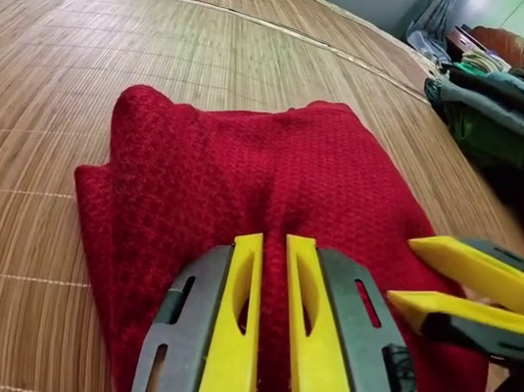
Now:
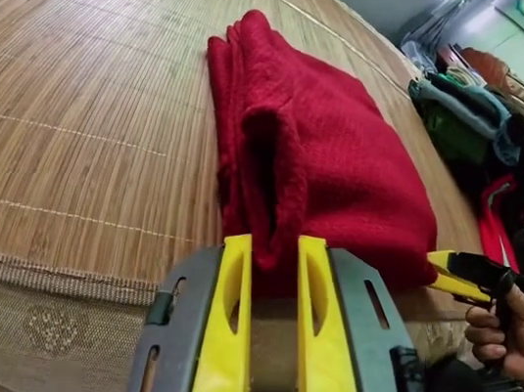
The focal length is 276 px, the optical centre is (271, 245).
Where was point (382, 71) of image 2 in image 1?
[389, 77]
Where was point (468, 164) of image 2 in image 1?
[508, 170]
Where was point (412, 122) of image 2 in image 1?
[435, 132]
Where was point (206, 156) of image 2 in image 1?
[89, 350]
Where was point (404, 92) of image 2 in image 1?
[420, 96]
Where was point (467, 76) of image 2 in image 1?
[487, 61]
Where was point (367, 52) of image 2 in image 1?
[369, 57]
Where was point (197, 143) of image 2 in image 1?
[77, 328]
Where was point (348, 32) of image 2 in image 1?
[341, 38]
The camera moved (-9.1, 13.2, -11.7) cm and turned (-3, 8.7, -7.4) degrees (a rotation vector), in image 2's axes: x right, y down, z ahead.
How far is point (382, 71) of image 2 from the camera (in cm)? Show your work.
In image 1: (389, 77)
Lens distortion: too large to triangulate
Depth by eye ≈ 89.3 cm
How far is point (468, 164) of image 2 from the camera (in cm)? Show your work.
In image 1: (508, 170)
Lens distortion: too large to triangulate
Depth by eye ≈ 93.3 cm
